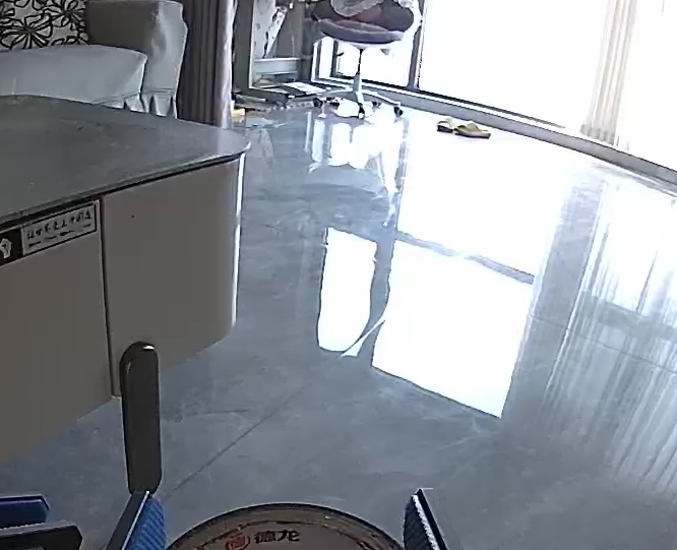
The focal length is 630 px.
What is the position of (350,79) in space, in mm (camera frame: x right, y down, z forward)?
(92, -1308, 4053)

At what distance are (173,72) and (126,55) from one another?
0.803ft

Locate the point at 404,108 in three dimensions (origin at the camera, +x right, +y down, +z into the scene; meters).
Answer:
(0.414, -1.042, 3.799)

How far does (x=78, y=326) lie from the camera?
0.558 metres

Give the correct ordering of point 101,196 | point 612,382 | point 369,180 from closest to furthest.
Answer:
1. point 101,196
2. point 612,382
3. point 369,180

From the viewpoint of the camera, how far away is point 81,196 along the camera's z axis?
0.515 metres

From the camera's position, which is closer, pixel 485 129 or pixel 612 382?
pixel 612 382

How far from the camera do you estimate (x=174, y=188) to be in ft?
2.009

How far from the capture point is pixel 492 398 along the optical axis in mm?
1033

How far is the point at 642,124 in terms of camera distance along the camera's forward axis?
327.9cm

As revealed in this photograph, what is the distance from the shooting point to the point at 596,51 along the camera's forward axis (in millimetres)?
3267

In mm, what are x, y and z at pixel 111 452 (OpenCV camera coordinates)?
(-307, 237, 784)

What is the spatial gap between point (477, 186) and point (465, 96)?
179.2 centimetres

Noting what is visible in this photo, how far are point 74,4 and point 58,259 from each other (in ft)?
6.926

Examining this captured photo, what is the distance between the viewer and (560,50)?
3461 mm

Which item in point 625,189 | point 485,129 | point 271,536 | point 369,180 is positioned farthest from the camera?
point 485,129

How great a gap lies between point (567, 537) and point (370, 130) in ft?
8.584

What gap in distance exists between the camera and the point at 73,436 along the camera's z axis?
80.2cm

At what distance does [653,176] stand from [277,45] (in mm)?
2466

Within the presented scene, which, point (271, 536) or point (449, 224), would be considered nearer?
point (271, 536)

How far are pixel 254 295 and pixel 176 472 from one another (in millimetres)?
565

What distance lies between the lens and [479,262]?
161.7 cm

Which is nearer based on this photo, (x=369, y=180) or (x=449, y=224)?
(x=449, y=224)
